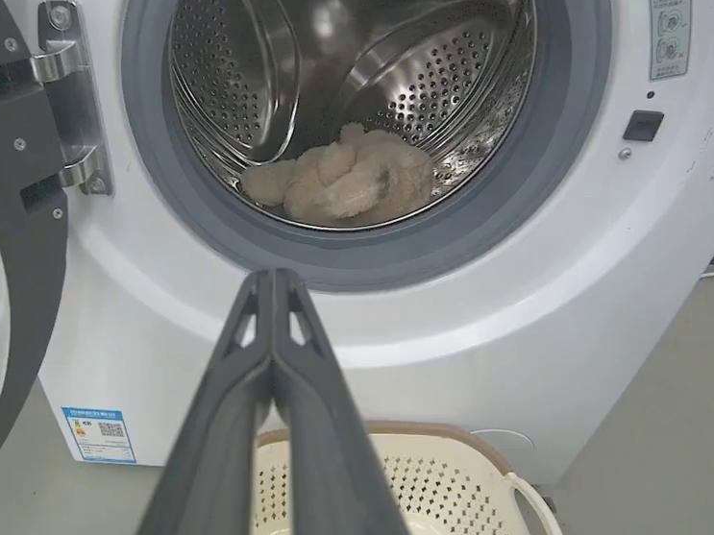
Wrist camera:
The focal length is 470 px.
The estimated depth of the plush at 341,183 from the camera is 52.3 cm.
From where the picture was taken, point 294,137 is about 71.9 cm away.
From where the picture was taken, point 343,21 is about 62.8 cm away.
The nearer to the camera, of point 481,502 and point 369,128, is point 481,502.
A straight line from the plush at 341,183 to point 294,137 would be 23.9 cm long.
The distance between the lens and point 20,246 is 27.3 cm.
